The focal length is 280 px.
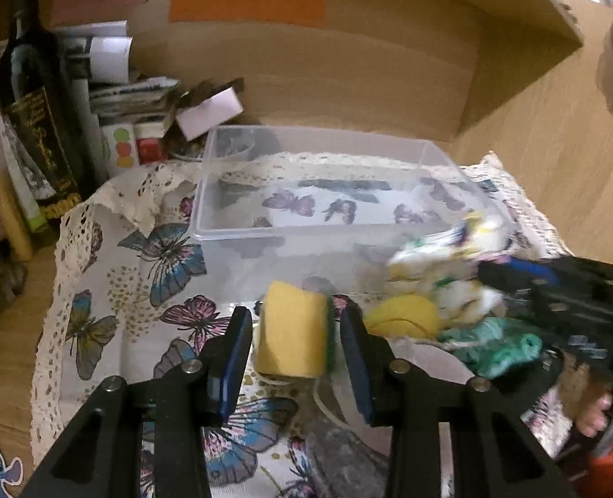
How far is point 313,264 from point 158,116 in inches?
8.41

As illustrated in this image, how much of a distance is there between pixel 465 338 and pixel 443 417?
10.7 centimetres

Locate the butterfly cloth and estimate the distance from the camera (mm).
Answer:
[119, 278], 182 mm

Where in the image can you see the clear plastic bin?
[208,206]

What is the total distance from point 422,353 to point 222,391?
0.085 meters

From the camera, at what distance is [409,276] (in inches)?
6.68

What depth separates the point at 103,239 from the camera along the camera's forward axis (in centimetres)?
19.8

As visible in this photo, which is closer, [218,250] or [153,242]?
[218,250]

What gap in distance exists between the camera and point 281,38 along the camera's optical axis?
0.286m

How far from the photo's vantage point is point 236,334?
96mm

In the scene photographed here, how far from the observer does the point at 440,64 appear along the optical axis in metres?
0.359

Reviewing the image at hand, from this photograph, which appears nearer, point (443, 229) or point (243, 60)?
point (443, 229)

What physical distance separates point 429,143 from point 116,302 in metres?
0.360

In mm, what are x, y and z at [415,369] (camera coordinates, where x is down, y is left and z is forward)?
(38, -34, 76)

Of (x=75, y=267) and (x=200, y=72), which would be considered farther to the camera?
(x=200, y=72)

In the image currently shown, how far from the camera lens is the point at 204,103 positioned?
0.853ft

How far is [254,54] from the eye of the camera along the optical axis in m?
0.293

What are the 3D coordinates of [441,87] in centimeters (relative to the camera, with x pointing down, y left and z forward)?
(-29.0, -24.7, 39.3)

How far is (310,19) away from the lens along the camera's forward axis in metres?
0.274

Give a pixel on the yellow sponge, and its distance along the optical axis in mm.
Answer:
(291,332), 109 mm
